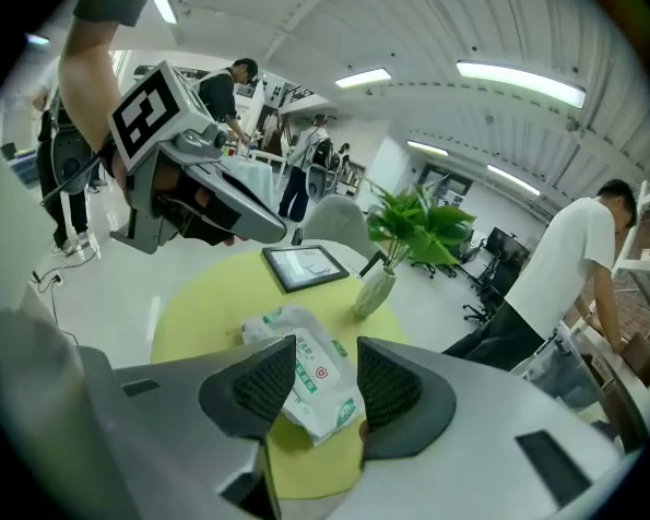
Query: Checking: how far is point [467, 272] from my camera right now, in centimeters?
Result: Roughly 393.4 cm.
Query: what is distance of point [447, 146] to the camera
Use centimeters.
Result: Roughly 294.1 cm.
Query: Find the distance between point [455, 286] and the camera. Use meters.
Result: Roughly 2.813 m.
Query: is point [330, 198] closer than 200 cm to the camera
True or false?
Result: True.
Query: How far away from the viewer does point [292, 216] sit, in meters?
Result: Roughly 2.424 m.
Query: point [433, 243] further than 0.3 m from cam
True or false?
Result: False.
